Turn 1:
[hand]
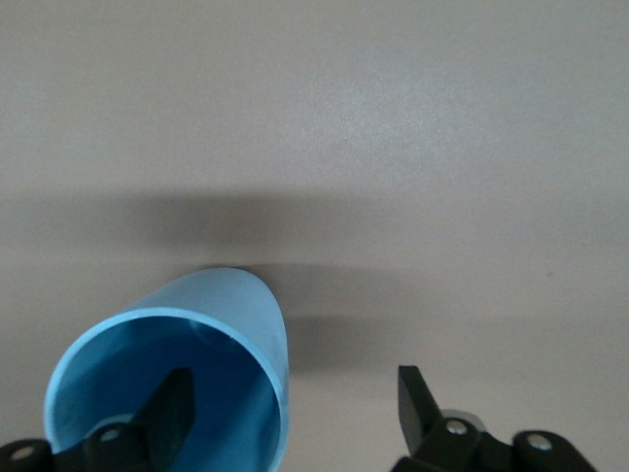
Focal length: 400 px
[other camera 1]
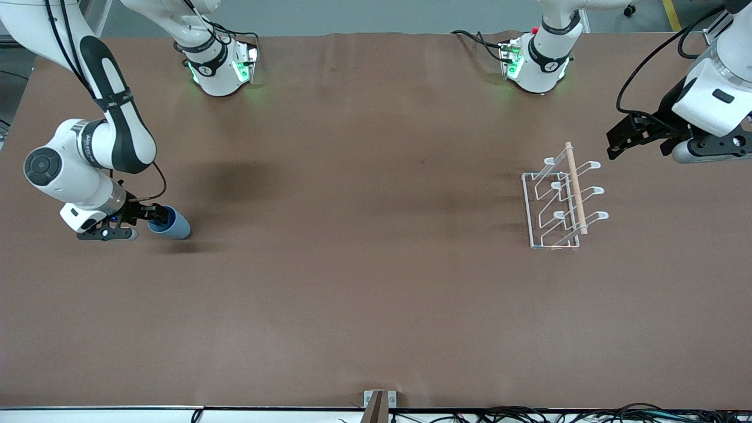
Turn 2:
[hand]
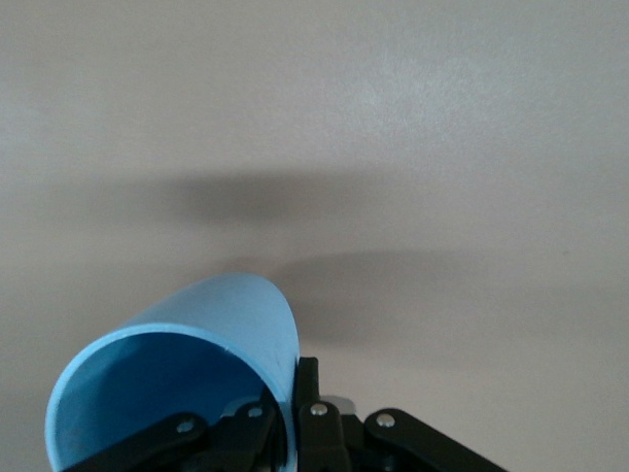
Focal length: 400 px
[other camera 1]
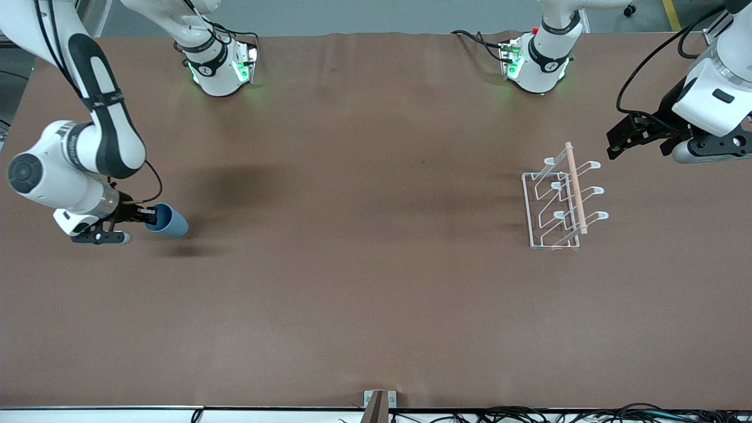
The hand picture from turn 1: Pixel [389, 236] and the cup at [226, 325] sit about 117mm from each other.
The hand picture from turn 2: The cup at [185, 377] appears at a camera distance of 189mm.
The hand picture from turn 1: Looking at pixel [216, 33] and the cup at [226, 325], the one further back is pixel [216, 33].
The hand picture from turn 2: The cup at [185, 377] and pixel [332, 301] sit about 100mm from each other.
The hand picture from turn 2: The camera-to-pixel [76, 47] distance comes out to 230mm.
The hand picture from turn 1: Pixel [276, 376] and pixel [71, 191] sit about 164mm from each other.
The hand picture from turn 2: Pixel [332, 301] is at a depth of 254mm.
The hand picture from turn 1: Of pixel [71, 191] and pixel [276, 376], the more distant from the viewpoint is pixel [71, 191].
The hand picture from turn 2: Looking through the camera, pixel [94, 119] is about 239mm away.
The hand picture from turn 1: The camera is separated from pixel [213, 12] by 200mm.
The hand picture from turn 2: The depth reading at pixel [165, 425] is 110mm.
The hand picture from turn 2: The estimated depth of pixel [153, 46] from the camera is 227mm.
